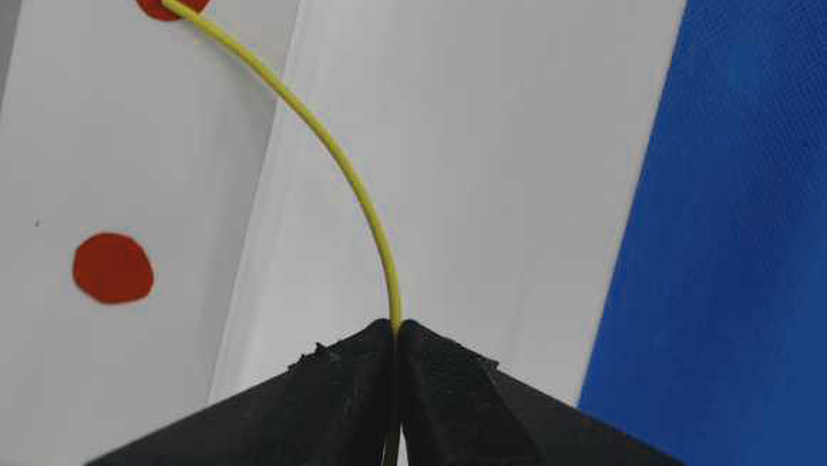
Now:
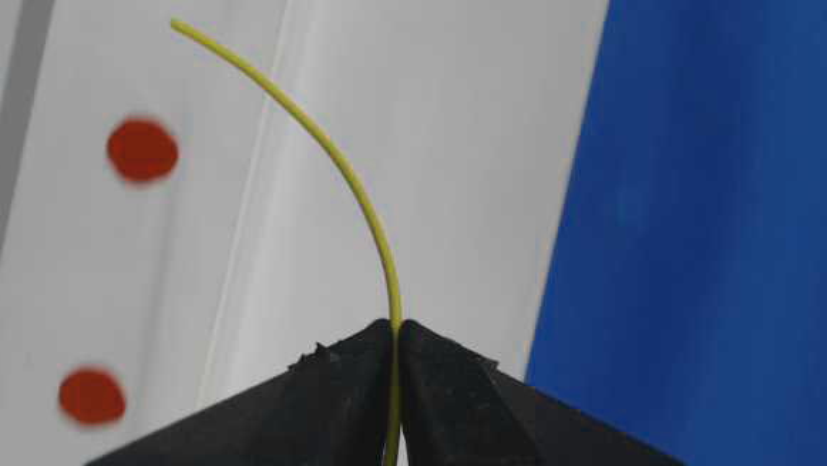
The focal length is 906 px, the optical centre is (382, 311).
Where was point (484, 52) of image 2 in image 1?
out of view
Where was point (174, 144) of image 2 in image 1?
out of view
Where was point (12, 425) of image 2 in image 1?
[18, 296]
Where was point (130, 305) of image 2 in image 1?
[156, 156]
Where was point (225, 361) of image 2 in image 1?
[265, 233]
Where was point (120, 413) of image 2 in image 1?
[144, 285]
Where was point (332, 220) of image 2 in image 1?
[391, 69]
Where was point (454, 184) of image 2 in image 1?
[535, 30]
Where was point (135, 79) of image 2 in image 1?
out of view
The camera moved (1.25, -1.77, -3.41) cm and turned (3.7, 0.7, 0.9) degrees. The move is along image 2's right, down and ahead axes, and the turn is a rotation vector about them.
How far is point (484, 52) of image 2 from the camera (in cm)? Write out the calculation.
In image 1: out of view, so can't triangulate
Depth by eye ≈ 25.2 cm
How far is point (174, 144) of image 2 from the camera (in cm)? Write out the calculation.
In image 1: out of view, so can't triangulate
Depth by eye ≈ 22.0 cm
